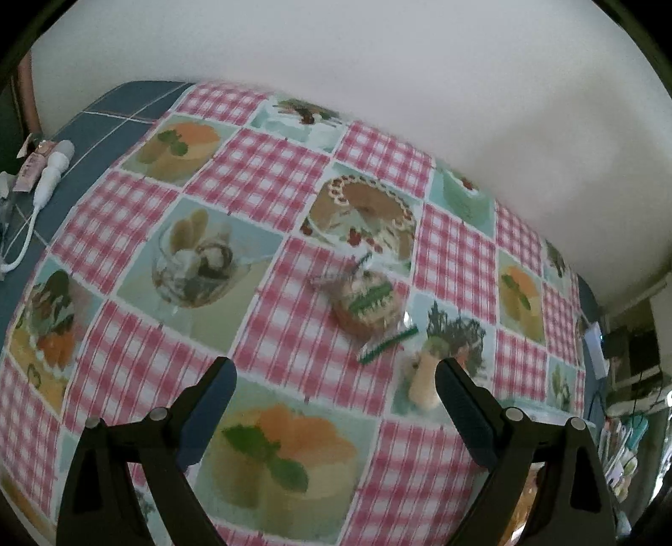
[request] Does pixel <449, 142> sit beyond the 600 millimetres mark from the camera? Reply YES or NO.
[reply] NO
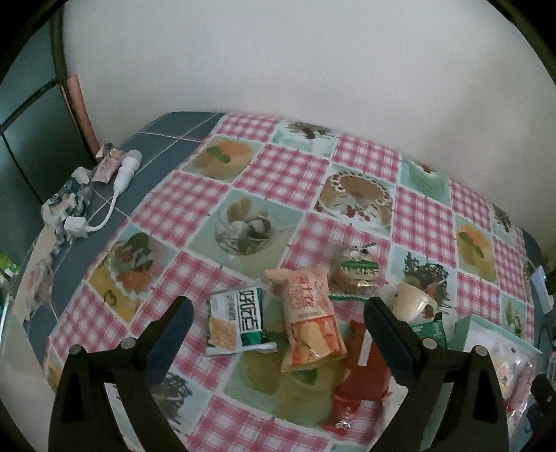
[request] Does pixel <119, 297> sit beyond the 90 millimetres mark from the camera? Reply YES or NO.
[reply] YES
